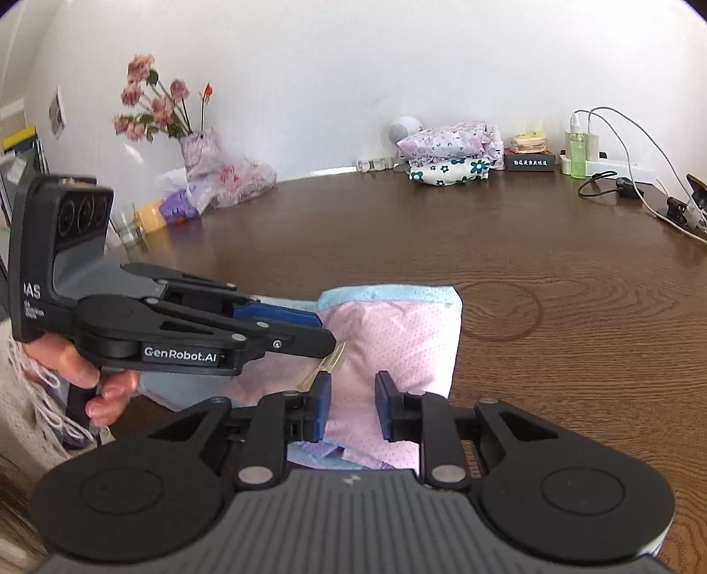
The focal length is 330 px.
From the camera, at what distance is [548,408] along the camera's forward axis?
0.15m

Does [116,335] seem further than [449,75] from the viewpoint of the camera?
No

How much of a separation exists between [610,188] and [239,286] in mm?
611

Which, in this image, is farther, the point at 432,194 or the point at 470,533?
the point at 432,194

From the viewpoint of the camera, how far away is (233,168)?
91.2 centimetres

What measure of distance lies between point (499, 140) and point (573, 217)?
1.021 ft

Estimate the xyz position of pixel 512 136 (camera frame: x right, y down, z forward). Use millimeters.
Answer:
(364, -375, 628)

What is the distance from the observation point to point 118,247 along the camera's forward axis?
81.0cm

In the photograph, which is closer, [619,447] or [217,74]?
[619,447]

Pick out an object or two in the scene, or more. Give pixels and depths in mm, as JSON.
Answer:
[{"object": "garment", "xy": [393, 340], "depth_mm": 172}]

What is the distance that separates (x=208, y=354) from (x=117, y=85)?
5.614ft

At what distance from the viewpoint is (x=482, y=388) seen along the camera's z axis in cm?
17.9

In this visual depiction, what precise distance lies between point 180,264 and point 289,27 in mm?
712

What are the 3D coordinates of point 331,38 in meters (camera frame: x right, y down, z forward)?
(-0.059, -0.669, 0.650)

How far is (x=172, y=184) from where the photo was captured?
2.528 ft

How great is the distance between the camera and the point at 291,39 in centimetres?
68.0

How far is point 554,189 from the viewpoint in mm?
454

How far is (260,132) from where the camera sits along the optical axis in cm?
89.3
